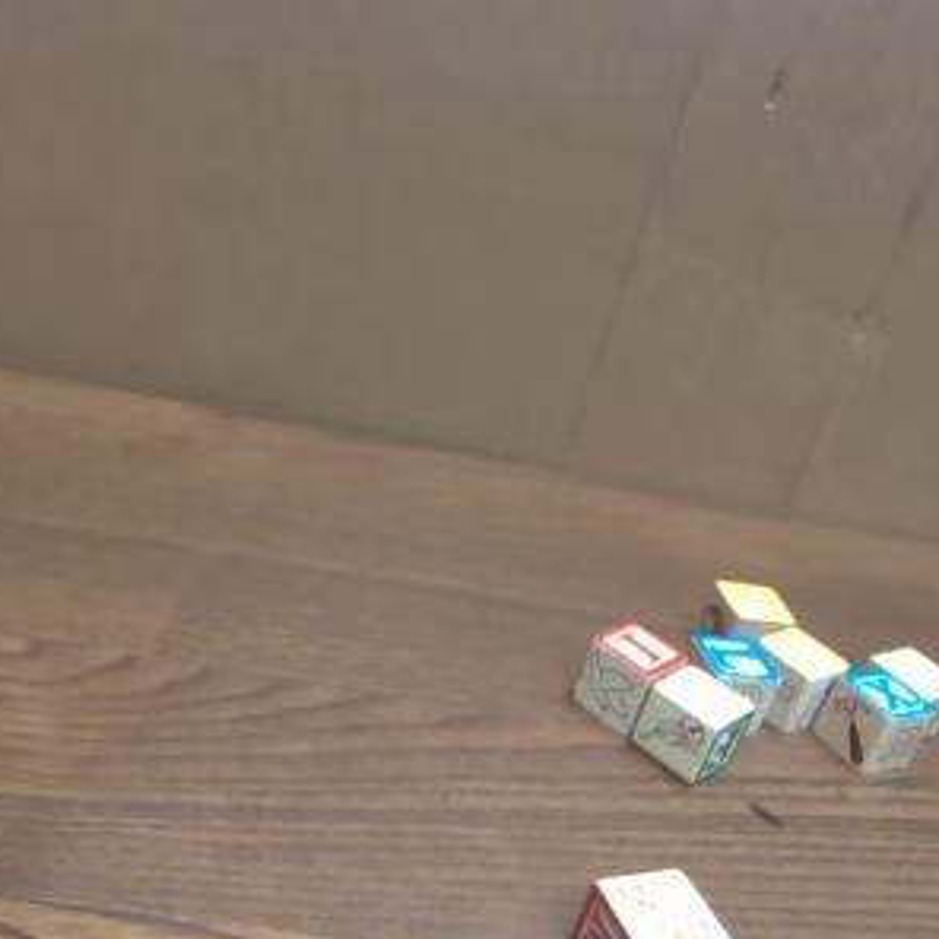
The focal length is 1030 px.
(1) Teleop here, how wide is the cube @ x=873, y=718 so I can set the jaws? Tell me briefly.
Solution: The cube @ x=873, y=718: about 1.6 inches.
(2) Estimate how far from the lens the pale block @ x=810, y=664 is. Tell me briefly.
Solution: 16.9 inches.
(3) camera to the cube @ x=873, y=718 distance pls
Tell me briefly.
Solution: Approximately 16.3 inches.
